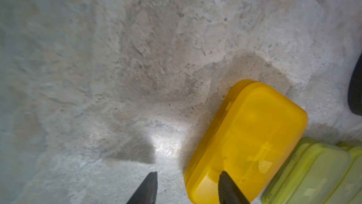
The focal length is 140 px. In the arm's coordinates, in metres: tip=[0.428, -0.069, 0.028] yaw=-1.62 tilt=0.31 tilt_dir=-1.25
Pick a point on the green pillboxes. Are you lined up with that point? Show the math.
Green pillboxes: pixel (311, 174)
Spot straight below the gripper: (187, 174)
Error right in the image: about 0.125 m
Error up in the image: about -0.031 m
Image right, in the arm's axes = (cos(yaw), sin(yaw)) = (cos(-1.62), sin(-1.62)) = (-0.049, -0.999)
Image up, in the arm's axes = (-sin(yaw), cos(yaw)) = (0.999, -0.049)
Move = error right * image right + error up * image up = 0.125 * (-0.049, -0.999) + (-0.031) * (0.999, -0.049) = (-0.037, -0.123) m
Target = tip + move = (0.428, -0.069) + (-0.037, -0.123) = (0.391, -0.192) m
Length of the move = sqrt((-0.037)^2 + (-0.123)^2) = 0.128 m
Lined up (within 0.02 m)? 0.128 >= 0.02, so no
